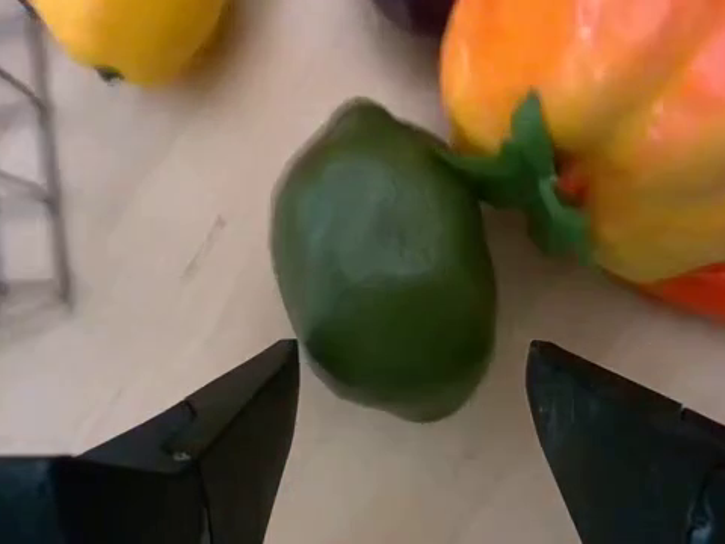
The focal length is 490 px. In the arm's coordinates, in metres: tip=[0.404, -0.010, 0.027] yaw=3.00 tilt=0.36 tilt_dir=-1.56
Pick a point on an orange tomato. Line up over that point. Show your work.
Orange tomato: at (621, 121)
Spot straight below the gripper: (398, 362)
Gap right in the image ≈ 0.036 m
Gap up in the image ≈ 0.045 m
Image right, in the arm's axes = (cos(yaw), sin(yaw)) = (cos(3.00), sin(3.00)) = (-0.990, 0.141)
Image up, in the arm's axes = (-sin(yaw), cos(yaw)) = (-0.141, -0.990)
Move = gap right * image right + gap up * image up = 0.036 * (-0.990, 0.141) + 0.045 * (-0.141, -0.990) = (-0.042, -0.039) m
Goal = tip + move = (0.404, -0.010) + (-0.042, -0.039) = (0.362, -0.049) m
Length of the move = sqrt((-0.042)^2 + (-0.039)^2) = 0.057 m
Lined up to begin with (within 0.02 m)? 0.057 >= 0.02, so no
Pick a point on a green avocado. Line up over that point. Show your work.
Green avocado: at (382, 280)
Spot straight below the gripper: (398, 362)
Gap right in the image ≈ -0.004 m
Gap up in the image ≈ 0.019 m
Image right, in the arm's axes = (cos(yaw), sin(yaw)) = (cos(3.00), sin(3.00)) = (-0.990, 0.141)
Image up, in the arm's axes = (-sin(yaw), cos(yaw)) = (-0.141, -0.990)
Move = gap right * image right + gap up * image up = -0.004 * (-0.990, 0.141) + 0.019 * (-0.141, -0.990) = (0.001, -0.019) m
Goal = tip + move = (0.404, -0.010) + (0.001, -0.019) = (0.405, -0.029) m
Length of the move = sqrt(0.001^2 + (-0.019)^2) = 0.019 m
Lined up to begin with (within 0.02 m)? 0.019 < 0.02, so yes
